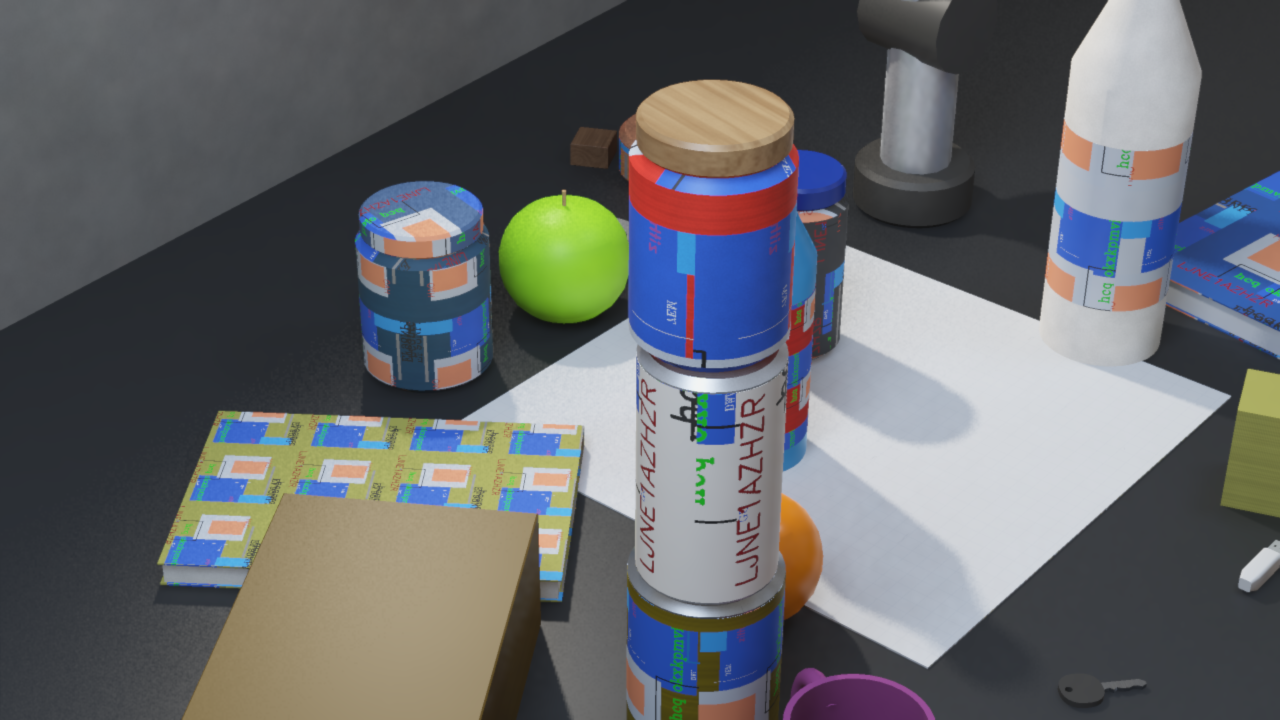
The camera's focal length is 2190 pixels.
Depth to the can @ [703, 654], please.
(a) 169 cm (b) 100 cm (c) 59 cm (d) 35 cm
b
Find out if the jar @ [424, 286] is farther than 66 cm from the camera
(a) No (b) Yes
b
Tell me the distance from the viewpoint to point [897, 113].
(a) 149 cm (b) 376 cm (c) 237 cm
a
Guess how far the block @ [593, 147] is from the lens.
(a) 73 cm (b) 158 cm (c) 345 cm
b
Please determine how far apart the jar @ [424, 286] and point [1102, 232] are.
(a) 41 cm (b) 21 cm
a
